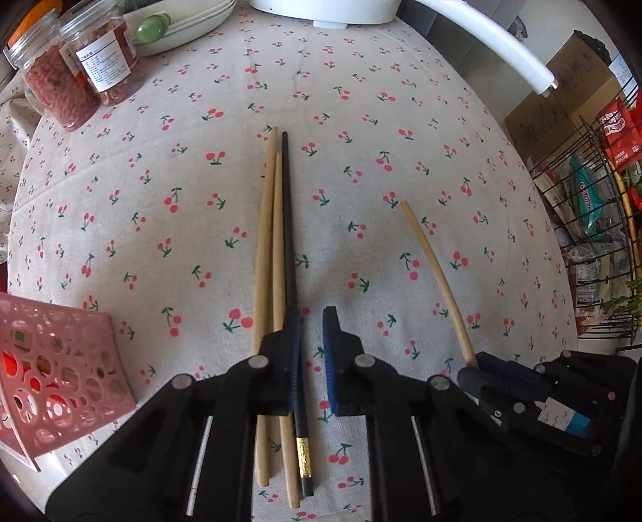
Next: the spot at (293,104) or the black chopstick seen at (289,249), which is closer to the camera? Tell me briefly.
The black chopstick seen at (289,249), I think.
Camera-to-spot at (309,211) range? Measure in mm. Roughly is fine. Tell me briefly.
Roughly 150mm from the viewpoint.
How far is the spot at (408,409) to the black chopstick seen at (289,249)? Measure in mm. Roughly is fine. Tell me briefly.
Straight line: 105mm.
From this vantage point, how far off is the spot at (408,409)? Measure in mm. Roughly is fine. Tell me briefly.
Roughly 55mm.
What's the camera depth reading for the spot at (243,253)? Measure in mm. Roughly is fine. Answer in a sentence.
The spot at (243,253) sits about 140mm away.
Range to the spot at (406,349)? Measure in mm. Roughly is fine. Tell me briefly.
Around 134mm.
